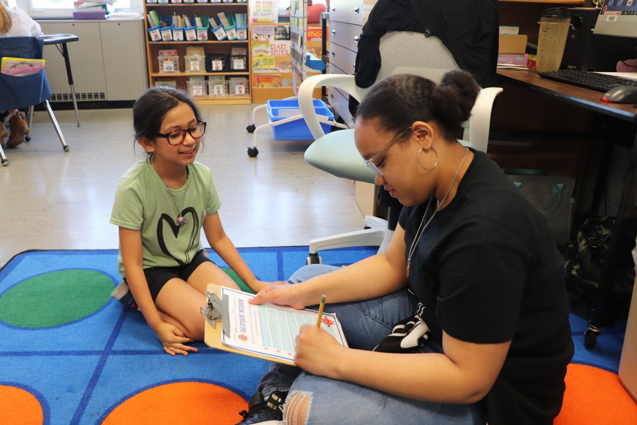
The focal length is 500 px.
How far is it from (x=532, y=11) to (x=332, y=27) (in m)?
1.70

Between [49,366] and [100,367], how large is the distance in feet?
0.44

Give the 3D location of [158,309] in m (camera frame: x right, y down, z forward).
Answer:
(-0.47, 0.29, 1.48)

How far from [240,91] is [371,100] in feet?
15.1

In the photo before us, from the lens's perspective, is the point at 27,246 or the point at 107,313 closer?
the point at 107,313

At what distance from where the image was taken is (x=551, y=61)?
76.7 inches

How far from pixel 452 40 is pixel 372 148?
1.08 metres

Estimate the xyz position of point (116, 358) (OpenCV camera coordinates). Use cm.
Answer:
(-55, 40, 137)

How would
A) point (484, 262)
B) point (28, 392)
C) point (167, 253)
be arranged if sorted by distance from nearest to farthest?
point (484, 262) < point (28, 392) < point (167, 253)

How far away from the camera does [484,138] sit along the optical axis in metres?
1.45

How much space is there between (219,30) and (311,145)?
143 inches

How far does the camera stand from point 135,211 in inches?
54.9

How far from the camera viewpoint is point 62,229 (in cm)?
220

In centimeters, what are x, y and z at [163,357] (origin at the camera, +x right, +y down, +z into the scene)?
(-43, 40, 138)

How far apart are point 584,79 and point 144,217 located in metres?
1.44

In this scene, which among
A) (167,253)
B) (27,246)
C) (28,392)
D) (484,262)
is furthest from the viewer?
(27,246)

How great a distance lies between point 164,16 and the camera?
4.93m

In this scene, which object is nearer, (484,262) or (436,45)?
(484,262)

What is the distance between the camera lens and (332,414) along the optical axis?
86 cm

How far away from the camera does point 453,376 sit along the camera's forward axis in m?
0.78

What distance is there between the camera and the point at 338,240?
188cm

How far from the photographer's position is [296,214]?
2.42 m

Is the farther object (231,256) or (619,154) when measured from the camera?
(619,154)
